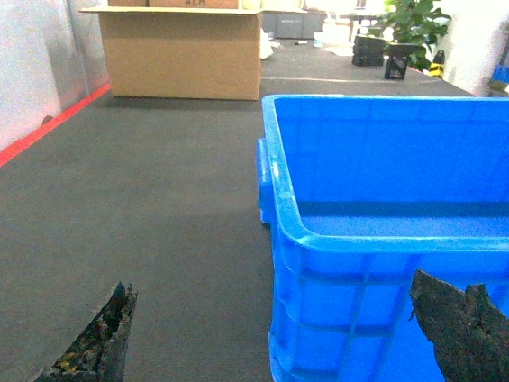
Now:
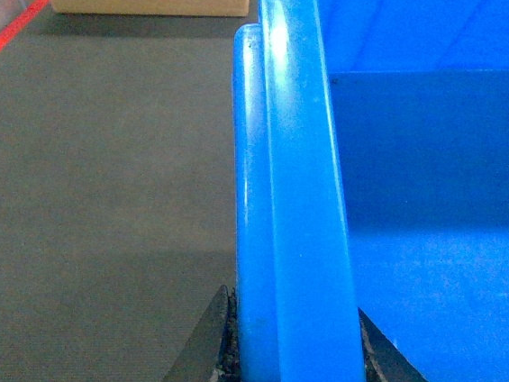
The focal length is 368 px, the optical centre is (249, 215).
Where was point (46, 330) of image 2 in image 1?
[128, 244]
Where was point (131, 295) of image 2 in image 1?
[187, 230]
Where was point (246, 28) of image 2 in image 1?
moved
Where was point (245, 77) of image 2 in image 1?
moved
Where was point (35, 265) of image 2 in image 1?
[115, 216]
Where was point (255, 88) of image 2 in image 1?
moved
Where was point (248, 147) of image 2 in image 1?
moved
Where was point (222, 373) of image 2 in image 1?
on the gripper
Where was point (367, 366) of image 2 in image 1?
on the gripper
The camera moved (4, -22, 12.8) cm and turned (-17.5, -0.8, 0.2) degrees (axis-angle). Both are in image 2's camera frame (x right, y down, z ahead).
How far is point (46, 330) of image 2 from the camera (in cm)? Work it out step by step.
Same point in image 1: (128, 244)
Lens distortion: small
Without the rotation = (128, 244) rotated by (17.5, 0.8, -0.2) degrees = (131, 131)
Shift in y = 131 - 330 = -199 px
Pixels from centre = 131 - 215 = -84 px
Depth = (focal length × move down - pixels from centre × move ahead) / shift = (368 × (-22) - (-84) × 12.8) / (-199) = (-8096 - (-1075.2)) / (-199) = -7020.8 / (-199) = 35.3 cm
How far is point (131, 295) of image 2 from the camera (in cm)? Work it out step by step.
Same point in image 1: (187, 230)
Lens distortion: small
Without the rotation = (187, 230) rotated by (17.5, 0.8, -0.2) degrees = (190, 116)
Shift in y = 116 - 295 = -179 px
Pixels from centre = 116 - 215 = -99 px
Depth = (focal length × move down - pixels from centre × move ahead) / shift = (368 × (-22) - (-99) × 12.8) / (-179) = (-8096 - (-1267.2)) / (-179) = -6828.8 / (-179) = 38.1 cm
